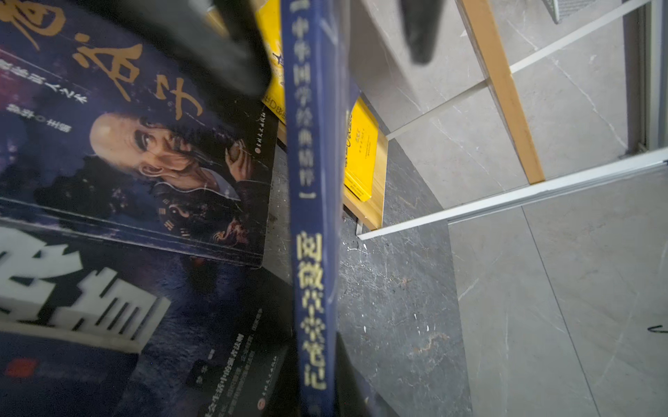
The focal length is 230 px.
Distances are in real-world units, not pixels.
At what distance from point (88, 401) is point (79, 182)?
0.095 m

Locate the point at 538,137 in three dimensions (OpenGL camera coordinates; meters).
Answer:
(0.507, 0.154, -0.543)

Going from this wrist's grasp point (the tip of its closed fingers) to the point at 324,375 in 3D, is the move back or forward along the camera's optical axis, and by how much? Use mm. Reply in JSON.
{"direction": "back", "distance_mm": 40}

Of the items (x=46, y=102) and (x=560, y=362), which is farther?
(x=560, y=362)

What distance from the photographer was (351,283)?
304 millimetres

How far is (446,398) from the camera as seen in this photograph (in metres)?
0.406

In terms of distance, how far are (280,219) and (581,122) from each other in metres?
0.679

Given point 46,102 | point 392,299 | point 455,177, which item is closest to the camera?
point 46,102

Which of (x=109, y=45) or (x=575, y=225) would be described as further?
(x=575, y=225)

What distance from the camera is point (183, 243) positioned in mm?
147

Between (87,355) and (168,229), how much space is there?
6.4cm

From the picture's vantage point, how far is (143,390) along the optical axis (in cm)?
12.8

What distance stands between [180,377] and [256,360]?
5.1 cm

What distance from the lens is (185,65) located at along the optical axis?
187 mm

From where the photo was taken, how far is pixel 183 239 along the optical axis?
0.485 feet

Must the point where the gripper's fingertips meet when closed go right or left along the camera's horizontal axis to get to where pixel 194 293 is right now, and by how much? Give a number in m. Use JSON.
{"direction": "left", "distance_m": 0.086}

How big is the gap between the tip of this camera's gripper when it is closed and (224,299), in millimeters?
104

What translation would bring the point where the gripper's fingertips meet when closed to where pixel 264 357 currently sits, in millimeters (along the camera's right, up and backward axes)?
(-44, -56, -84)

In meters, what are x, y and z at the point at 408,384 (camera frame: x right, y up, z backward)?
(0.125, -0.235, -0.334)

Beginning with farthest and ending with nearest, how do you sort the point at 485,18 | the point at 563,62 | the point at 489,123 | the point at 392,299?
the point at 489,123, the point at 563,62, the point at 392,299, the point at 485,18

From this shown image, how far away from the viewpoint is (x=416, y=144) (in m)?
0.622

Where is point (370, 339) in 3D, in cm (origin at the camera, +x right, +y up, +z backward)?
(6.3, -15.7, -30.1)

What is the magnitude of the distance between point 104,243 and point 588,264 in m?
0.801

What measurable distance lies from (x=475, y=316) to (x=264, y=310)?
632 mm

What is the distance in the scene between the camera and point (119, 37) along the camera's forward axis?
16.1 cm

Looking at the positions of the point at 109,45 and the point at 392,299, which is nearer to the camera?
the point at 109,45

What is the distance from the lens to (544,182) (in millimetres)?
210
